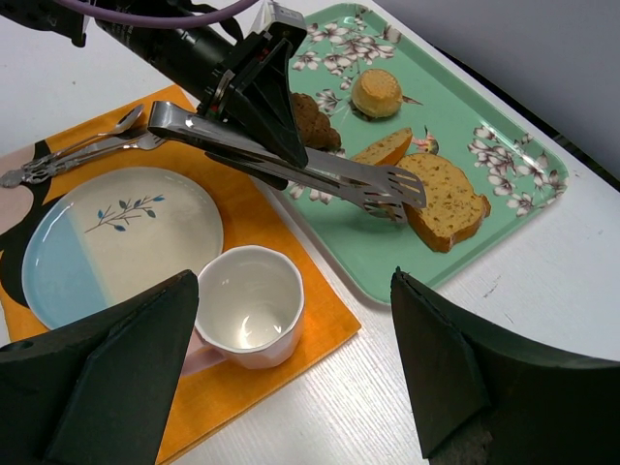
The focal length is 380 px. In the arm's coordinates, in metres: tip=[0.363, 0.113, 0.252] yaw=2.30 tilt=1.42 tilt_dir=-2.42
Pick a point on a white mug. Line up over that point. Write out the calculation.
White mug: at (250, 288)
Spot straight below the gripper: (296, 385)
Gap right in the image ≈ -0.042 m
Gap up in the image ≈ 0.073 m
Image right, in the arm's axes = (cos(yaw), sin(yaw)) = (cos(2.30), sin(2.30)) = (-0.666, 0.746)
Image up, in the arm's axes = (-sin(yaw), cos(yaw)) = (-0.746, -0.666)
Move = gap right · image right + gap up · image up = -0.042 · (-0.666, 0.746) + 0.073 · (-0.746, -0.666) = (-0.026, -0.080) m
New position = tip + move = (0.363, 0.113) + (-0.026, -0.080) = (0.337, 0.033) m
Distance to move = √((-0.026)² + (-0.080)²) = 0.084 m
Lined up already (within 0.02 m)? 0.084 ≥ 0.02, so no
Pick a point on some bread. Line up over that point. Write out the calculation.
Bread: at (455, 212)
Spot straight below the gripper: (296, 385)
Gap right in the image ≈ 0.171 m
Gap up in the image ≈ 0.175 m
Image right, in the arm's axes = (cos(yaw), sin(yaw)) = (cos(2.30), sin(2.30)) = (-0.666, 0.746)
Image up, in the arm's axes = (-sin(yaw), cos(yaw)) = (-0.746, -0.666)
Move = gap right · image right + gap up · image up = 0.171 · (-0.666, 0.746) + 0.175 · (-0.746, -0.666) = (-0.244, 0.011) m
New position = tip + move = (0.363, 0.113) + (-0.244, 0.011) = (0.119, 0.124) m
Distance to move = √((-0.244)² + 0.011²) = 0.244 m
Lined up already (within 0.02 m)? 0.244 ≥ 0.02, so no
